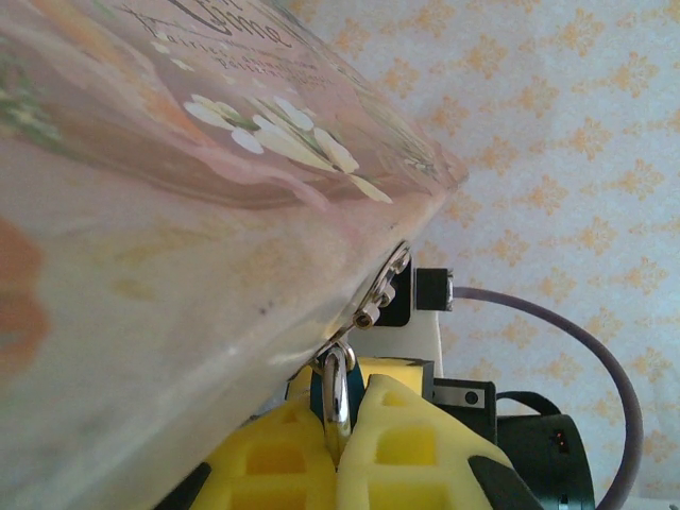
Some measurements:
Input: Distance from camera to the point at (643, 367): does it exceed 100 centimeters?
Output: nope
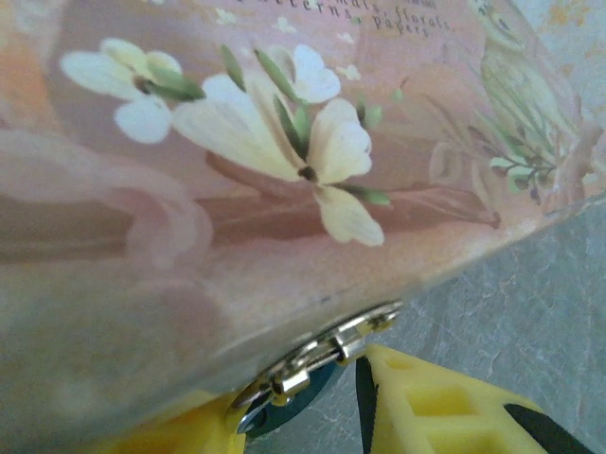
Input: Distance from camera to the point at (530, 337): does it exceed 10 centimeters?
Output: yep
